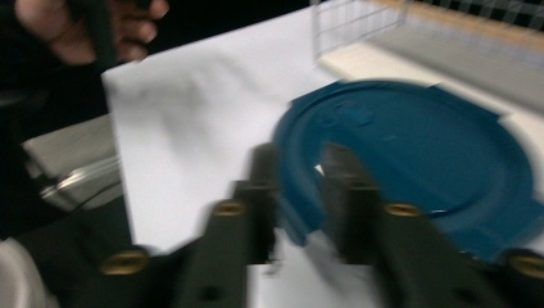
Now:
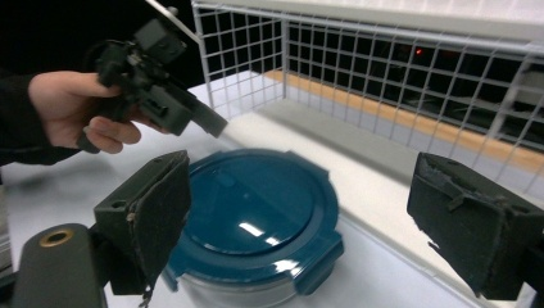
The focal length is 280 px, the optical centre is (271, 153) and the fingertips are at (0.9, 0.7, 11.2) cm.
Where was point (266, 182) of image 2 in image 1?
[413, 123]
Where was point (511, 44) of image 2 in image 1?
out of view
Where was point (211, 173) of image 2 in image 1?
[334, 107]
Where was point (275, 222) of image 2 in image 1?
[438, 176]
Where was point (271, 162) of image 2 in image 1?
[413, 98]
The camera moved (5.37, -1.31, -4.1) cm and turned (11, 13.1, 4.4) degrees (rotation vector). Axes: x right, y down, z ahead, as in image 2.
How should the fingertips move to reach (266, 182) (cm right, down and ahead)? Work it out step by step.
Same point in image 1: (413, 123)
Lens distortion: small
With the camera's turn undone = (413, 123) rotated by (-11, -13.1, -4.4) degrees = (339, 170)
Shift in x = 339 - 266 = 73 px
Pixels from centre = 339 - 271 = 68 px
Depth = (focal length * move right - pixels from centre * move ahead) / shift = (280 * 5.37 - 68 * (-4.1)) / 73 = (1503.6 - (-278.8)) / 73 = 1782.4 / 73 = 24.4 cm
Right of the camera = (x - centre x) * depth / focal length = (266 - 271) * 24.4 / 280 = -0.4 cm
Down from the camera = (y - centre y) * depth / focal length = (182 - 153) * 24.4 / 280 = 2.5 cm
From the fingertips = (right, down, depth) - fingertips = (-0.4, 2.5, 24.4) - (0.9, 0.7, 11.2) = (-1.3, 1.8, 13.2) cm
If I closed now, would that point be between the fingertips? no
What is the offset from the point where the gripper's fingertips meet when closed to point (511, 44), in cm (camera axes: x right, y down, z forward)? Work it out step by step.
Same point in image 1: out of view, so can't triangulate
Depth by eye ≈ 14.7 cm
Right of the camera = (x - centre x) * depth / focal length = (511 - 271) * 14.7 / 280 = 12.6 cm
Down from the camera = (y - centre y) * depth / focal length = (44 - 153) * 14.7 / 280 = -5.7 cm
From the fingertips = (right, down, depth) - fingertips = (12.6, -5.7, 14.7) - (0.9, 0.7, 11.2) = (11.7, -6.4, 3.5) cm
If I closed now, would that point be between the fingertips? no
